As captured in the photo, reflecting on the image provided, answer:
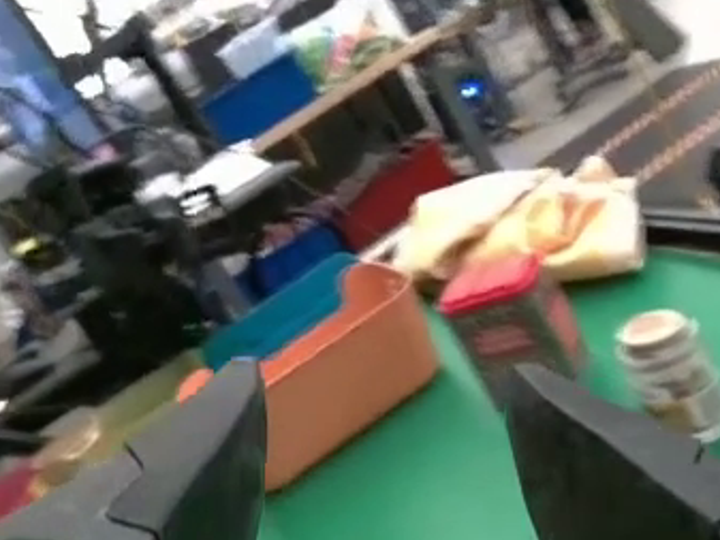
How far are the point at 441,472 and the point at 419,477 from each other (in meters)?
0.01

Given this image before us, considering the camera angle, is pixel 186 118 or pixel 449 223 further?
pixel 186 118

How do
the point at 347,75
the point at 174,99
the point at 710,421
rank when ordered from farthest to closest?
the point at 347,75, the point at 174,99, the point at 710,421

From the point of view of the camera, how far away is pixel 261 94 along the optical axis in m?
2.46

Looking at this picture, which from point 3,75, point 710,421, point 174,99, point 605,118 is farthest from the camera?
point 605,118

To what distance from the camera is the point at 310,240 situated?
75.63 inches

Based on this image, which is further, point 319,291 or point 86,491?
point 319,291

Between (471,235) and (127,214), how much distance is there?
1.009 ft

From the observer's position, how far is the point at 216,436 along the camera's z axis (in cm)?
7.6

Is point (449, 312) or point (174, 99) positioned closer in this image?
point (449, 312)

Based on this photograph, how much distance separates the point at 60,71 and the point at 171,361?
25.11 inches

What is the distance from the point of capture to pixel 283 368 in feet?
1.97

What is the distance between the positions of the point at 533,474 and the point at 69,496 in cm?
6.0

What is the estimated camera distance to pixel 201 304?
73.4cm

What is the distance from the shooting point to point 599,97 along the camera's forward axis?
458.8cm

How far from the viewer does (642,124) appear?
11.998 ft

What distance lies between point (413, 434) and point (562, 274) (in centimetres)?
17.0

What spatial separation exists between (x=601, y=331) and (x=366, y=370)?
6.38 inches

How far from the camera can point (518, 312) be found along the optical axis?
1.363 ft

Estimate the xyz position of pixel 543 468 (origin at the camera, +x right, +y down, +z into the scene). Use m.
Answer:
(0.024, 0.026, 0.090)

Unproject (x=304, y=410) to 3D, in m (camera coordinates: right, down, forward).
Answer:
(-0.039, 0.097, 0.472)

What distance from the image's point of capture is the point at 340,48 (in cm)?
267.1

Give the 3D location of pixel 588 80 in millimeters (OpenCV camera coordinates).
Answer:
(1626, -1359, 4986)
